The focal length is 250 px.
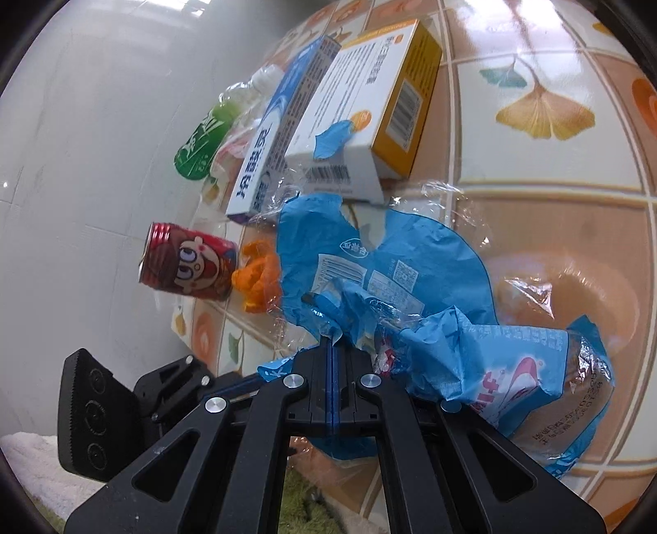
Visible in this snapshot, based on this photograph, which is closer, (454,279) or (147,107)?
(454,279)

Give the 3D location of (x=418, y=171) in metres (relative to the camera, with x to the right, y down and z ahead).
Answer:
(0.035, -0.042, 0.097)

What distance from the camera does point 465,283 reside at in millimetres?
74

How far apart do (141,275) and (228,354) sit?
10.0 cm

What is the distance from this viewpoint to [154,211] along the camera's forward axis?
369 mm

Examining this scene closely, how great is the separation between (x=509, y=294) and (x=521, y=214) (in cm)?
2.7

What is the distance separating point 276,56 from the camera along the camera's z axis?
334mm

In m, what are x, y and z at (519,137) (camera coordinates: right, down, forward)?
(0.070, -0.050, 0.066)

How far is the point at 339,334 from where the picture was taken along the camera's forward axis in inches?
3.85

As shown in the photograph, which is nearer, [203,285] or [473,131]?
[473,131]

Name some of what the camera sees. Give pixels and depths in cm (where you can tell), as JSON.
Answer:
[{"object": "green bottle", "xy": [205, 140], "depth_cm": 28.0}, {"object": "yellow-and-white box", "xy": [370, 107]}]

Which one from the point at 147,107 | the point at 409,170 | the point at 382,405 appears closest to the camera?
the point at 382,405

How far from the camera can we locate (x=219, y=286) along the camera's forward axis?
8.28 inches

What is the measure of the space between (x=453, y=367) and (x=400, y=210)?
0.214 ft

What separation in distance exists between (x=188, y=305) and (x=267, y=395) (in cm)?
27.2

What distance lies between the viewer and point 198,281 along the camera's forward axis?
0.655 feet

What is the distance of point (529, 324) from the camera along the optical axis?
0.189ft

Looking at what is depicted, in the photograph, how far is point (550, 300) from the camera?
54mm
